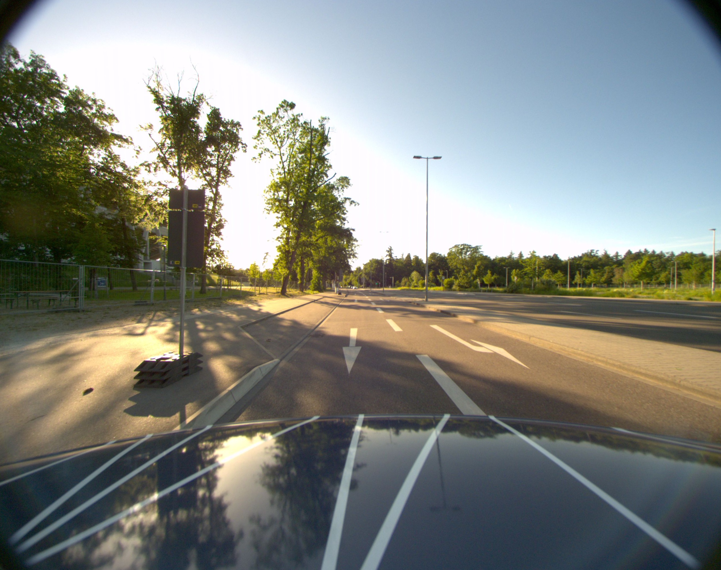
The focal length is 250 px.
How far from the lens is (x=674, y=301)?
1862 cm

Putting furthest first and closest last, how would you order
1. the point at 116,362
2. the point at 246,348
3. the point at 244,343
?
the point at 244,343, the point at 246,348, the point at 116,362

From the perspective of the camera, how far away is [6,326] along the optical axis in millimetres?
7836

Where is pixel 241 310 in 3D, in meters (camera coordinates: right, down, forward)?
(-6.75, 1.29, 14.24)

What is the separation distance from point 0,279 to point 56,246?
452 cm

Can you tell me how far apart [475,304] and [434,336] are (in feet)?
40.5

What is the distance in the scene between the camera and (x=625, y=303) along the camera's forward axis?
17935mm

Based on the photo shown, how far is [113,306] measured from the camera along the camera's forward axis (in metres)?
14.1

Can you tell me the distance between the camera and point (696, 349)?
581 centimetres

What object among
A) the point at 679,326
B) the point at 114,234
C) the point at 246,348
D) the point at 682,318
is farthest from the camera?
the point at 114,234

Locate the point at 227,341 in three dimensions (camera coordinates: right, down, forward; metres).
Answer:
(-3.84, 1.51, 7.21)

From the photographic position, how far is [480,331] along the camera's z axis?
8464 mm

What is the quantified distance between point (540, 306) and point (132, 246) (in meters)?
36.5

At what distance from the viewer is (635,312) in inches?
493

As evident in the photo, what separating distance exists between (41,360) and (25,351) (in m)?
1.24

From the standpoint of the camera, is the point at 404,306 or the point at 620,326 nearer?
the point at 620,326

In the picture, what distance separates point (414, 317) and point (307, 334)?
5720 millimetres

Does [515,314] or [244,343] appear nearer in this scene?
[244,343]

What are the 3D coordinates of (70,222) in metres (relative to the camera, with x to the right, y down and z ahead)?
(-24.09, -5.39, 20.91)

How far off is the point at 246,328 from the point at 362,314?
6.77 meters

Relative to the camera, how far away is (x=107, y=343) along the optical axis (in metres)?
6.48

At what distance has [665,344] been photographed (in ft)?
20.9

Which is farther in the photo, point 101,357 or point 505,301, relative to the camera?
point 505,301
